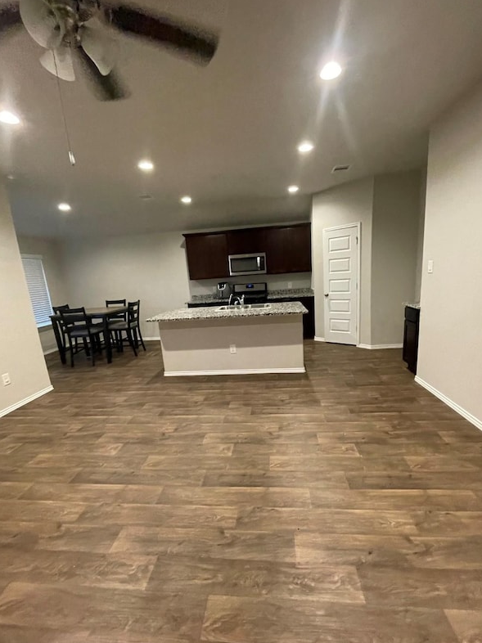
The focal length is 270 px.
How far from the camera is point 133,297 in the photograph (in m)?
6.35

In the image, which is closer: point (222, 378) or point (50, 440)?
point (50, 440)

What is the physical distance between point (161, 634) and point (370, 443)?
1.68 m

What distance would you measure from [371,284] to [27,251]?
660cm

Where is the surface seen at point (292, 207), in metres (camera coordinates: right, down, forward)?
(1.00, -2.18, 5.22)

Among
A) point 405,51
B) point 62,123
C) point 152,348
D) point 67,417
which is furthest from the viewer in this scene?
point 152,348

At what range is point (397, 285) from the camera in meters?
4.18

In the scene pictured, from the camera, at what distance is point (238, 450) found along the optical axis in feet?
6.74

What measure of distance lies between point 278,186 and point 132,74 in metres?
2.74

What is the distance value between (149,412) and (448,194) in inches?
139

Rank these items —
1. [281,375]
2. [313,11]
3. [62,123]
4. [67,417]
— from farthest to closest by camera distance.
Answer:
[281,375] > [67,417] > [62,123] > [313,11]

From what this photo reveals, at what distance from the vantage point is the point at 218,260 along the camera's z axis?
5704mm

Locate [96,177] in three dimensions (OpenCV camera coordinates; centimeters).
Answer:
(-183, -180, 347)

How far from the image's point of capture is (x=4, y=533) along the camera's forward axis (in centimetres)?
148

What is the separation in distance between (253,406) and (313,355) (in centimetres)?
188

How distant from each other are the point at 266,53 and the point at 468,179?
5.97 feet

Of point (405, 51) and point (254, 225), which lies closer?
point (405, 51)

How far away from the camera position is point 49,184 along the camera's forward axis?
3.51m

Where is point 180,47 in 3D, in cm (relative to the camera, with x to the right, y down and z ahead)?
(-31, -140, 143)

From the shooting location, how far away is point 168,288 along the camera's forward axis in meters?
6.17

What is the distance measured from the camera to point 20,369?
10.5 ft

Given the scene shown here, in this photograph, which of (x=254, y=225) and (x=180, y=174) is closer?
(x=180, y=174)

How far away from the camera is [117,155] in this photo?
290 cm
